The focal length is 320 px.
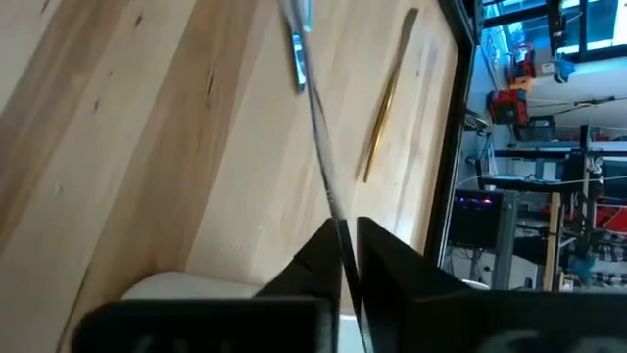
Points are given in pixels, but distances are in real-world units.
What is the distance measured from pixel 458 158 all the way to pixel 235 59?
35.9 centimetres

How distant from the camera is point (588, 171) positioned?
269.7cm

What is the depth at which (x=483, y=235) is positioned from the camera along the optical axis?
8.383ft

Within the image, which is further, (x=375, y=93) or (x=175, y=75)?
(x=375, y=93)

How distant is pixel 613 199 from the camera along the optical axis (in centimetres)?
259.7

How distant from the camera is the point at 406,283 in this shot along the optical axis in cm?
6.2

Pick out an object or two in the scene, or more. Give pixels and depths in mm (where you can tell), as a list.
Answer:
- thin utensil [318, 147]
- tan utensil [386, 98]: 314 mm

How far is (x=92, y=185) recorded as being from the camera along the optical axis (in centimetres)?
13.2

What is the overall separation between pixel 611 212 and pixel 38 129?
3544 millimetres

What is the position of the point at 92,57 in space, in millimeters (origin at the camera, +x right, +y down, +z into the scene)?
(-94, -49, 129)

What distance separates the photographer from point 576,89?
421.6 centimetres

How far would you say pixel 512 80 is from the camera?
168.95 inches

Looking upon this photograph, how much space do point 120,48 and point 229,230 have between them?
106 millimetres

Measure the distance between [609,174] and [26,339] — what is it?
3.590 m

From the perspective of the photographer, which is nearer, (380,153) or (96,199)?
(96,199)

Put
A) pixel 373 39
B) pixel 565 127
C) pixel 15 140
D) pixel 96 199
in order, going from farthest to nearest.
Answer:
1. pixel 565 127
2. pixel 373 39
3. pixel 96 199
4. pixel 15 140

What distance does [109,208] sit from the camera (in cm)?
13.7

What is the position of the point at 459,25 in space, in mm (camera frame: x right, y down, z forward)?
(197, -212, 443)
